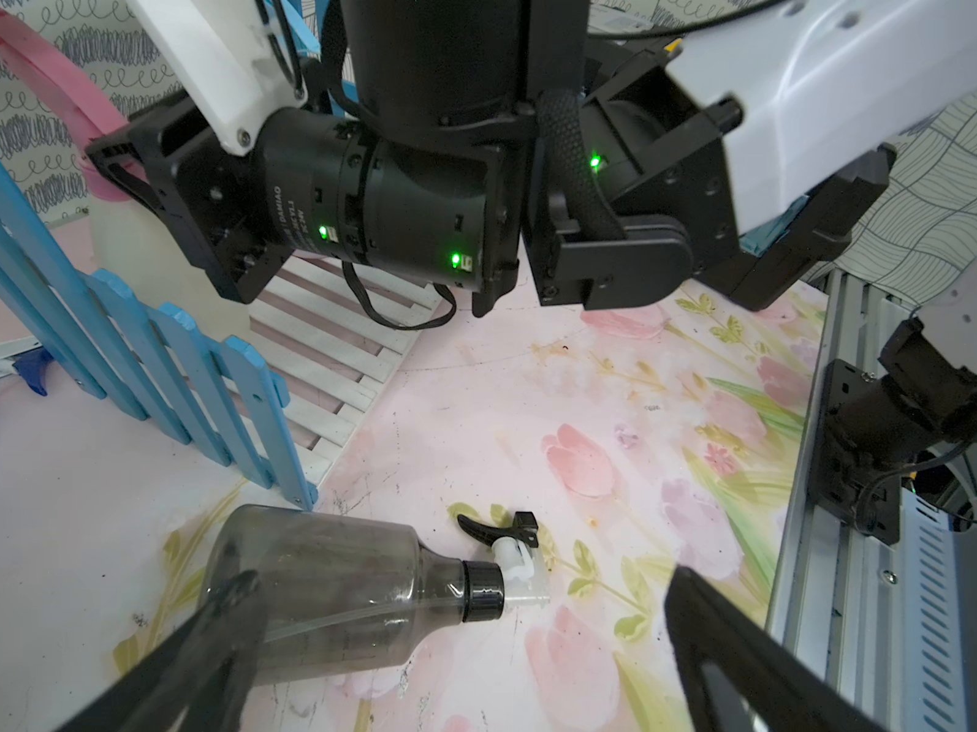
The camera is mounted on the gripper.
How far away is the blue trigger located at (x=30, y=363) from the hand's fingertips? In cm, please.
39 cm.
